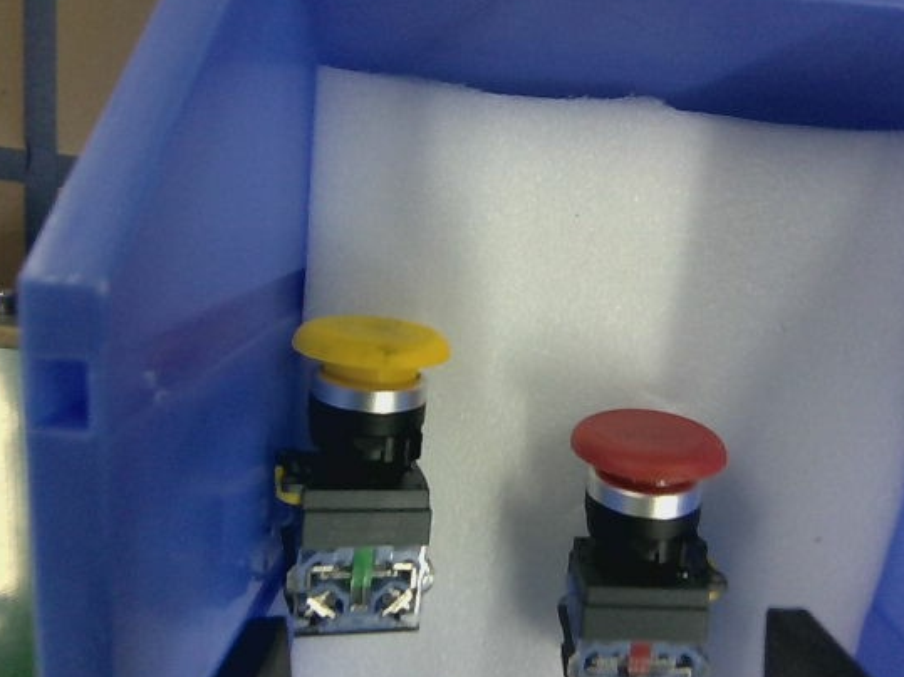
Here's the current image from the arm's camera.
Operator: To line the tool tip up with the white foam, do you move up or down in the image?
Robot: Up, in the image.
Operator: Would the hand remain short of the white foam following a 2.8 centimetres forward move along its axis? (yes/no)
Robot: yes
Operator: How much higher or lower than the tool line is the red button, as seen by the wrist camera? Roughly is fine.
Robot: Shift 3 centimetres up to line up.
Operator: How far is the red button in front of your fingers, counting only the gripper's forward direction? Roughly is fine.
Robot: 4 centimetres along the approach axis.
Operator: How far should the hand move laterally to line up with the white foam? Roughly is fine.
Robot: Best guess: 6 centimetres to the right.
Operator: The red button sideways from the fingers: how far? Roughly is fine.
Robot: From here, 3 centimetres to the right.
